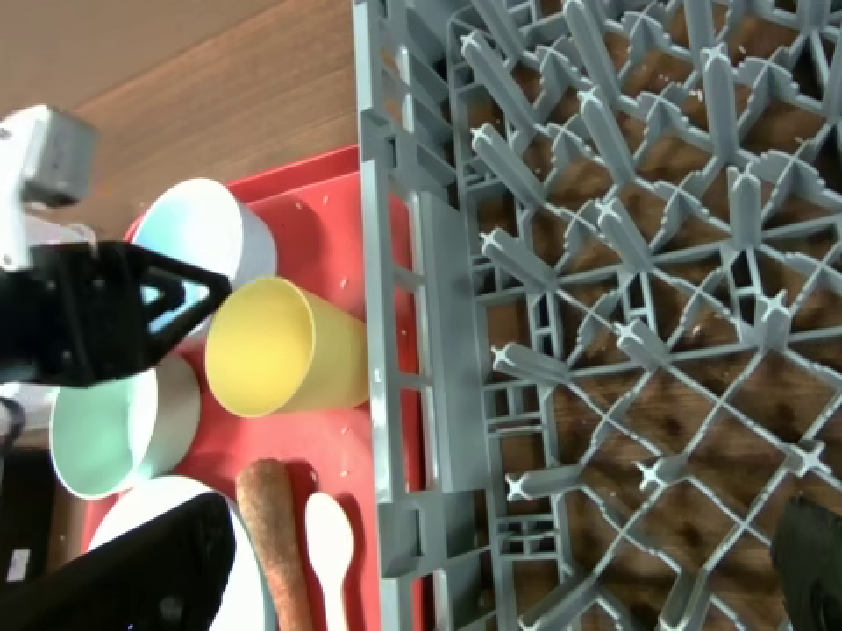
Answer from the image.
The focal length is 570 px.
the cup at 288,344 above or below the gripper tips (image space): Above.
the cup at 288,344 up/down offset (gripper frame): 8.7 cm down.
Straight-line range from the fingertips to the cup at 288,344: 27.9 cm.
